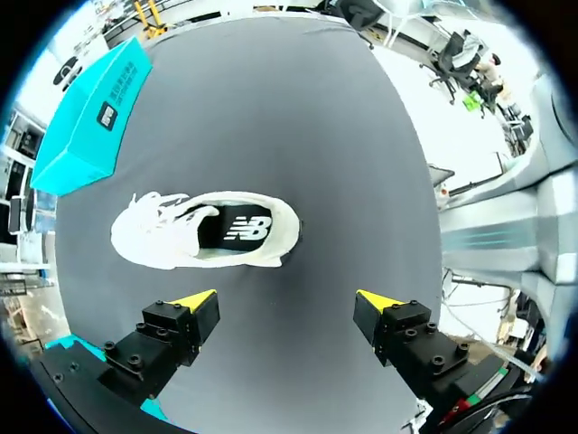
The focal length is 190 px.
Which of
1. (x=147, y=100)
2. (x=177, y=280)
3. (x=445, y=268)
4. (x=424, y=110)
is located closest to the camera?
(x=177, y=280)

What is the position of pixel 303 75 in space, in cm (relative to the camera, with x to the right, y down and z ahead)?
(3.5, -31.2, 31.9)

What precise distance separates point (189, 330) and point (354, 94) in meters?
0.450

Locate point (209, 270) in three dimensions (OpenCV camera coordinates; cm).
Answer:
(-11.3, 7.1, 25.7)

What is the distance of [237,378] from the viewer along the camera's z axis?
0.770ft

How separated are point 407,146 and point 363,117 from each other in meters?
0.112

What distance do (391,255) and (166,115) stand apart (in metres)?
0.498

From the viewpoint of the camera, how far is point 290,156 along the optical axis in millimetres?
290

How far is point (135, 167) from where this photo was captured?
264 millimetres

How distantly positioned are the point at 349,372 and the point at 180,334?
0.337m

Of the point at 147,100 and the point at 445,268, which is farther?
the point at 445,268

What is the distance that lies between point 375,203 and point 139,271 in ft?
1.361

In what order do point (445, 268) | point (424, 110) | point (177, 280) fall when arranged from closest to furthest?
point (177, 280), point (445, 268), point (424, 110)

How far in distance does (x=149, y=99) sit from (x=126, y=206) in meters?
0.257

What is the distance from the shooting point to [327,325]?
0.858ft

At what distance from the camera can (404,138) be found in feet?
1.051

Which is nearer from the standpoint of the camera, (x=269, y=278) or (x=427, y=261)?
(x=269, y=278)

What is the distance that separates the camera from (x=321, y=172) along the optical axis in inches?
11.47

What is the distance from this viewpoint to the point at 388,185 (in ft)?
0.986

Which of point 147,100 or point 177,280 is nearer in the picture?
point 177,280

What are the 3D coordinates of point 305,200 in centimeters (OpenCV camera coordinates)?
(2.7, -3.2, 28.3)

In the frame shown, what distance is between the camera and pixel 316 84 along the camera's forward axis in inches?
12.51

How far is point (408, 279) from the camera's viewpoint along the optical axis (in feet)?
0.929
